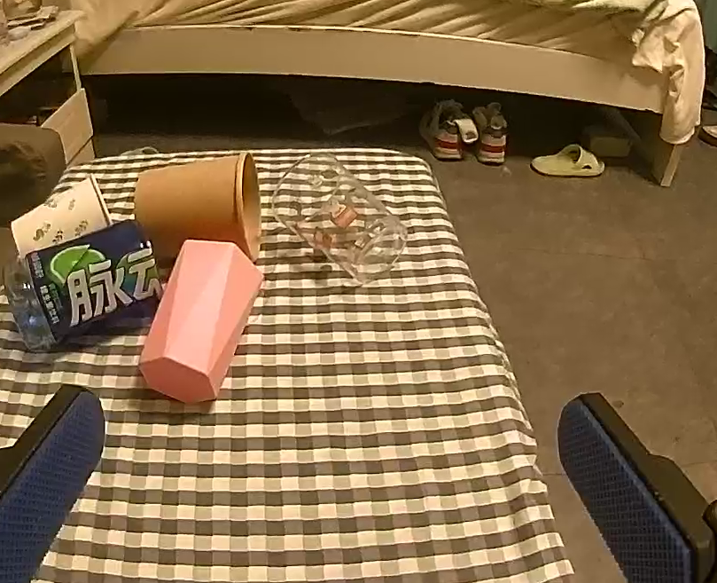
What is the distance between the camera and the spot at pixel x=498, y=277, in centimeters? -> 122.2 centimeters
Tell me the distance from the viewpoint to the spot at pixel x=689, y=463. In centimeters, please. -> 86.8 centimeters
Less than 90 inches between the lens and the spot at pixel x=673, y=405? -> Yes
